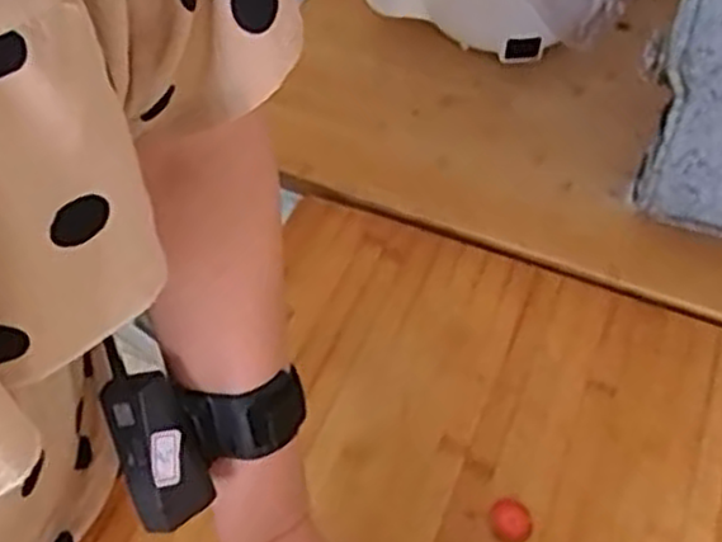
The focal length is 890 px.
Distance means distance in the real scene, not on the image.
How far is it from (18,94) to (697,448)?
0.50 meters

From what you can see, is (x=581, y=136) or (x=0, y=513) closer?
(x=0, y=513)

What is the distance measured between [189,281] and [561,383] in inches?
12.59

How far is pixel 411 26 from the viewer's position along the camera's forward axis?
0.82 metres

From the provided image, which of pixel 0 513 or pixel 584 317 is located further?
pixel 584 317

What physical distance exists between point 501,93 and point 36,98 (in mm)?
607

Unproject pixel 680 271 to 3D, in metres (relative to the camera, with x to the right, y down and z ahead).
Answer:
(0.227, -0.003, 0.660)

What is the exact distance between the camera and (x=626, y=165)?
742 millimetres

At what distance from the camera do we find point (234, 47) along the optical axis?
0.976 ft

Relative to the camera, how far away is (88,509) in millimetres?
502

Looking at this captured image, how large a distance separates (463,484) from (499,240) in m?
0.20

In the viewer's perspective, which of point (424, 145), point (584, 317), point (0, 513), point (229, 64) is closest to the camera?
point (229, 64)

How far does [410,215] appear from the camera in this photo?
2.323ft

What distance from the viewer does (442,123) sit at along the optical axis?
754 millimetres

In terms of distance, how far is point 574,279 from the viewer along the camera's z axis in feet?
2.20

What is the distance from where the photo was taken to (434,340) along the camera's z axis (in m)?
0.65

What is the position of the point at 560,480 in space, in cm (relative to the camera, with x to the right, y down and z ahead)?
(12.1, 12.7, 57.7)

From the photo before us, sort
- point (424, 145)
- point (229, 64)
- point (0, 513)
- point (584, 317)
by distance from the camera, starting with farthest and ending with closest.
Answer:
point (424, 145) > point (584, 317) > point (0, 513) > point (229, 64)

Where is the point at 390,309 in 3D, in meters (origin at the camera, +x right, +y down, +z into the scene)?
(0.019, 0.026, 0.668)

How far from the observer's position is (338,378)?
63.8 cm

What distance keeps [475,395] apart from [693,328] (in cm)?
16.6

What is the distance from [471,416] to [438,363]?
0.05 meters
